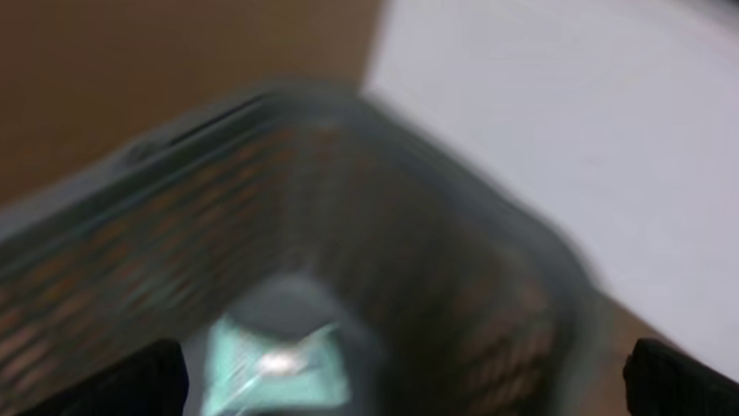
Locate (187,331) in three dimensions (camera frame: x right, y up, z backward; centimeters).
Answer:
(-17.2, -11.8, -45.2)

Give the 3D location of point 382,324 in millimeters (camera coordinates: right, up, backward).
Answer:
(14, -124, -496)

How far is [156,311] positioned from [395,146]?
0.782ft

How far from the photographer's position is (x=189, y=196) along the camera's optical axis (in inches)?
13.35

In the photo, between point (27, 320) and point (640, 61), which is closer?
point (27, 320)

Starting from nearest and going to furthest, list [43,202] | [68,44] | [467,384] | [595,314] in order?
[43,202]
[595,314]
[68,44]
[467,384]

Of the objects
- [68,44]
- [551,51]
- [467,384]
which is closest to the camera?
[68,44]

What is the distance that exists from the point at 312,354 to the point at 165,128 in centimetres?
26.1

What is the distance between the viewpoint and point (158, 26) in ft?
1.29

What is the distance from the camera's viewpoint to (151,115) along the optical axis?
17.49 inches

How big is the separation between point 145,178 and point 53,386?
0.589 ft

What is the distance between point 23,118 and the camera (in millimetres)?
356

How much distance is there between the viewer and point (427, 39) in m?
0.64

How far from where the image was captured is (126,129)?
0.43 m

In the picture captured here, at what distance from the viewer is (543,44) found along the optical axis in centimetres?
53.6

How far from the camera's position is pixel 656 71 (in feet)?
1.55

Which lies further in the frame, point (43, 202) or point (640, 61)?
point (640, 61)

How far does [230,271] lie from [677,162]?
19.77 inches

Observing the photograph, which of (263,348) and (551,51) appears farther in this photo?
(551,51)

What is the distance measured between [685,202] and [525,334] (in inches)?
13.08

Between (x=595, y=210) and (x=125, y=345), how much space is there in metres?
0.56

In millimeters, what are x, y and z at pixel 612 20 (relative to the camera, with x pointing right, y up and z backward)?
(263, 203, -476)

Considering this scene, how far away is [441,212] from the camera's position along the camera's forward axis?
1.185 ft
